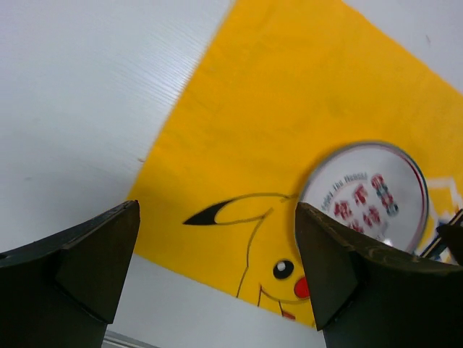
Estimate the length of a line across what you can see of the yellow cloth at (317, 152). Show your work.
Actual size ≈ 38.6 cm
Edge pixels: (236, 295), (384, 35)
Size in the image = sqrt((384 - 236)^2 + (295 - 35)^2) = 299 px
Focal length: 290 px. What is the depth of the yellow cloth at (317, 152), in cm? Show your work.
Depth = focal length * actual size / size in the image = 290 * 38.6 / 299 = 37.4 cm
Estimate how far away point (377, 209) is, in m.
0.393
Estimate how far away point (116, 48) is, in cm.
30.4
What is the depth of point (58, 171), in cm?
31.1
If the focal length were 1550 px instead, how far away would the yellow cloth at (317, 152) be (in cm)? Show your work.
Depth = focal length * actual size / size in the image = 1550 * 38.6 / 299 = 200.1 cm
